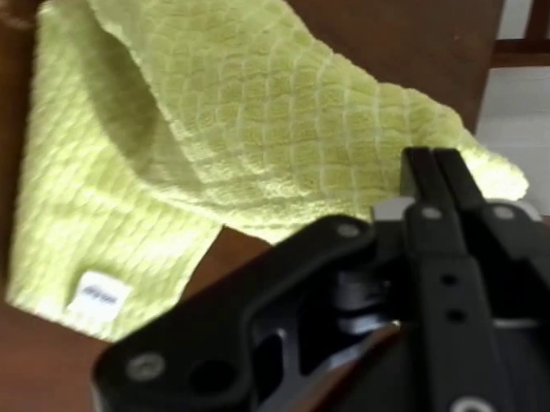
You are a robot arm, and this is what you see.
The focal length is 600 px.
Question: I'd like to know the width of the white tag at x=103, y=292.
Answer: 0.031 m.

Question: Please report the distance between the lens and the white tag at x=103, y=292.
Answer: 0.383 m.

